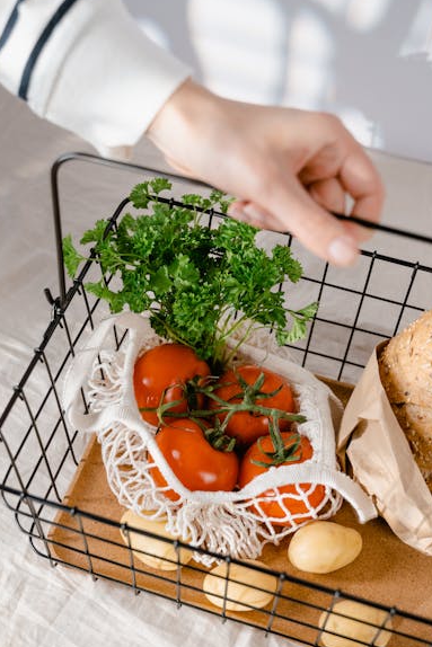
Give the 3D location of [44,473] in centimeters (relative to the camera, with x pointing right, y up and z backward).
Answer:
(-16, -14, -72)

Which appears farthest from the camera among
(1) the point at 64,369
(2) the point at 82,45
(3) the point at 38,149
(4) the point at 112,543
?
(3) the point at 38,149

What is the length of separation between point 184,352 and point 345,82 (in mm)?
567

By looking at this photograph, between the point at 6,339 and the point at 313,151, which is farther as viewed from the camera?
the point at 6,339

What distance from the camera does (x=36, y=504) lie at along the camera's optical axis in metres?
0.70

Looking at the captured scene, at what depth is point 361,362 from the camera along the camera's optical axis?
2.69 feet

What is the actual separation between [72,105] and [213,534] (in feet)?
1.11

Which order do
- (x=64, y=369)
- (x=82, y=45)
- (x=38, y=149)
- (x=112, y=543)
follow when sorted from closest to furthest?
(x=82, y=45)
(x=112, y=543)
(x=64, y=369)
(x=38, y=149)

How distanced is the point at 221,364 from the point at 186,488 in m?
0.13

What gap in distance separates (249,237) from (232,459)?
175 millimetres

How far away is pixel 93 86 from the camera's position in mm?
455

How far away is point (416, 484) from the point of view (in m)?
0.61

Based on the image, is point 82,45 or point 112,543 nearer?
point 82,45

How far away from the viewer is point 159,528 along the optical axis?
607mm

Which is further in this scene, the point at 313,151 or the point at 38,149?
the point at 38,149

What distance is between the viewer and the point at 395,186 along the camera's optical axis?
3.39ft

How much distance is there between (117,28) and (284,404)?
33cm

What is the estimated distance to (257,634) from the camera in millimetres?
622

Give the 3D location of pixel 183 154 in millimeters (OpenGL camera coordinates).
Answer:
(-20, 101, -469)

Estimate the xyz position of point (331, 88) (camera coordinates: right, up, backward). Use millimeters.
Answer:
(157, 321, -1074)

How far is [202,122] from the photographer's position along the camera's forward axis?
1.49 feet

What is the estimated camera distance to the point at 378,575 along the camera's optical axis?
621 mm

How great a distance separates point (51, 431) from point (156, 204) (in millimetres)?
253
